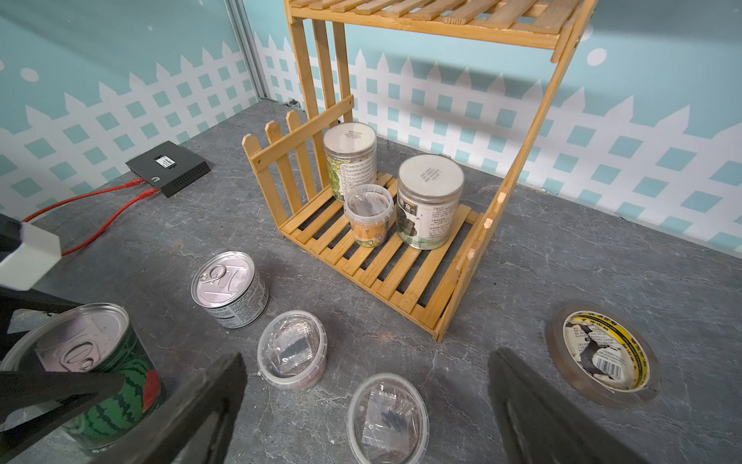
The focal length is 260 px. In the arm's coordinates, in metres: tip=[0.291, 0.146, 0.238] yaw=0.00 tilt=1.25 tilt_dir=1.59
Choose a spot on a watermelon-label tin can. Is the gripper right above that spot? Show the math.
Watermelon-label tin can: pixel (79, 362)
Where the gripper would land: (374, 445)
Offset right in the image: about -0.234 m
Offset up in the image: about 0.040 m
Image right, in the arm's axes = (cos(yaw), sin(yaw)) = (cos(0.00), sin(0.00)) = (1.000, 0.000)
Image up, in the arm's axes = (-sin(yaw), cos(yaw)) = (0.000, 1.000)
Move = offset right * image right + offset up * image up = -0.234 * (1.000, 0.000) + 0.040 * (0.000, 1.000) = (-0.234, 0.040) m
New position = tip + move = (0.291, 0.146) + (-0.234, 0.040) = (0.057, 0.186) m
Length of the move = sqrt((-0.234)^2 + 0.040^2) = 0.237 m
Lined up (within 0.02 m)? 0.237 >= 0.02, so no
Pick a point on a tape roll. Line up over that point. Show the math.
Tape roll: pixel (602, 355)
Where the gripper would land: (374, 445)
Offset right in the image: about 0.253 m
Offset up in the image: about 0.080 m
Image right, in the arm's axes = (cos(yaw), sin(yaw)) = (cos(0.00), sin(0.00)) = (1.000, 0.000)
Image up, in the arm's axes = (-sin(yaw), cos(yaw)) = (0.000, 1.000)
Move = offset right * image right + offset up * image up = 0.253 * (1.000, 0.000) + 0.080 * (0.000, 1.000) = (0.253, 0.080) m
New position = tip + move = (0.291, 0.146) + (0.253, 0.080) = (0.544, 0.226) m
Length of the move = sqrt(0.253^2 + 0.080^2) = 0.265 m
Lined up already (within 0.02 m)? 0.265 >= 0.02, so no
